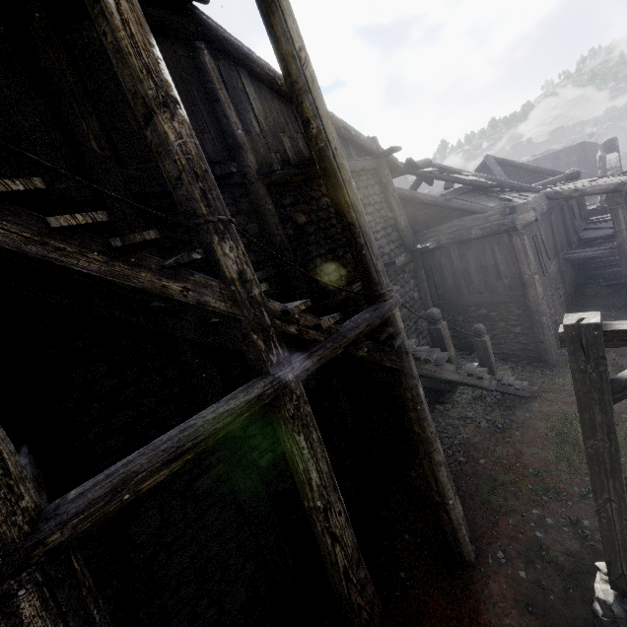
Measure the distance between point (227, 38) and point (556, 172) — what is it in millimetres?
21960

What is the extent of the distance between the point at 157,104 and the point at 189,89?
3.41 metres

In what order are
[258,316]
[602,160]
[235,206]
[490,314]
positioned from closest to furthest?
[258,316]
[235,206]
[490,314]
[602,160]

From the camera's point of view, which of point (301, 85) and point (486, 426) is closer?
point (301, 85)

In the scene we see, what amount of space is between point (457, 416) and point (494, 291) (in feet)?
15.9

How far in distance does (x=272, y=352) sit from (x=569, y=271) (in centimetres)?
1724

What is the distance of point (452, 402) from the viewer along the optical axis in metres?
10.0

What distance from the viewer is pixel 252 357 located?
3294mm

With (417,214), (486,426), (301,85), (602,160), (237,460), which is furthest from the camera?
(602,160)

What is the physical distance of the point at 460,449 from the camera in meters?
8.29

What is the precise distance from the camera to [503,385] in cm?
797

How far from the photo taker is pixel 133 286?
256cm

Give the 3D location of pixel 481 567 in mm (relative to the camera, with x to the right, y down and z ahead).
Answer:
(3011, 4554, 5656)

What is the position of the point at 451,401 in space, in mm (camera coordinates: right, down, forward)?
(4389, 2823, 10079)

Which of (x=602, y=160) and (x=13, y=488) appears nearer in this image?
(x=13, y=488)

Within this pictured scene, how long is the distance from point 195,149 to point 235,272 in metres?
1.20

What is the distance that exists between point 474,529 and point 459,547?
3.23 ft

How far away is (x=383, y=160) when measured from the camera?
29.9ft

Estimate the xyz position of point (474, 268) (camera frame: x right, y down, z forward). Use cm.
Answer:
(588, -163, 1153)

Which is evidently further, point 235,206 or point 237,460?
point 235,206

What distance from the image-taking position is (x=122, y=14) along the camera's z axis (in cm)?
267

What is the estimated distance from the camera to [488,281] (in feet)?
37.2

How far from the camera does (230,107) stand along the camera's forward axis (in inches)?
230
